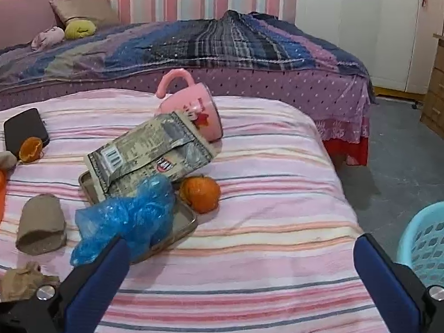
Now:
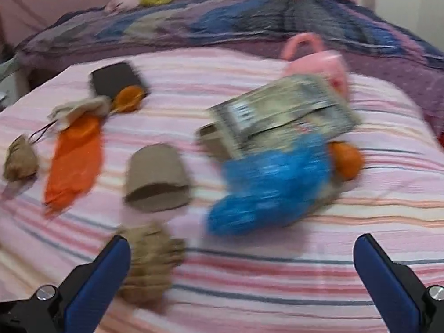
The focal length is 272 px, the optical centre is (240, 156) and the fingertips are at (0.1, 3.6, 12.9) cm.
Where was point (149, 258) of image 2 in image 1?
[22, 292]
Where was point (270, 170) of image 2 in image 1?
[110, 215]
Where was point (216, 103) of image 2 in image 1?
[94, 150]
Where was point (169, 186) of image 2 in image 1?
[46, 232]
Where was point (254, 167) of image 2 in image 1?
[100, 214]
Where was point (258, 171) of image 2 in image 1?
[102, 217]
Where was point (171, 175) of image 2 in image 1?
[48, 222]
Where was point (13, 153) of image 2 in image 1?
out of view
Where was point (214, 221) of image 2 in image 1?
[73, 261]
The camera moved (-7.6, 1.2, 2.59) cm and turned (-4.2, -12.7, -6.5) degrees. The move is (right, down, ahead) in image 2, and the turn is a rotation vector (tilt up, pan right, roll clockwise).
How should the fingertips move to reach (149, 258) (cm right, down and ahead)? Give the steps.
In image 1: (22, 292)
Lens distortion: too large to triangulate
Estimated depth ≈ 13.0 cm
Right of the camera ≈ -4.8 cm
Down from the camera ≈ 5.3 cm
From the fingertips = (right, down, depth) - fingertips = (-4.8, 5.3, 13.0) - (0.1, 3.6, 12.9) = (-4.9, 1.7, 0.1) cm
Is that point where the fingertips would close? maybe
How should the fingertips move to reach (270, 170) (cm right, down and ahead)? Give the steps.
In image 1: (110, 215)
Lens distortion: too large to triangulate
Estimated depth ≈ 17.1 cm
Right of the camera = (x - centre x) · depth / focal length = (270 - 240) · 17.1 / 272 = 1.9 cm
Down from the camera = (y - centre y) · depth / focal length = (170 - 156) · 17.1 / 272 = 0.9 cm
From the fingertips = (right, down, depth) - fingertips = (1.9, 0.9, 17.1) - (0.1, 3.6, 12.9) = (1.8, -2.7, 4.2) cm
Is that point where the fingertips would close? no
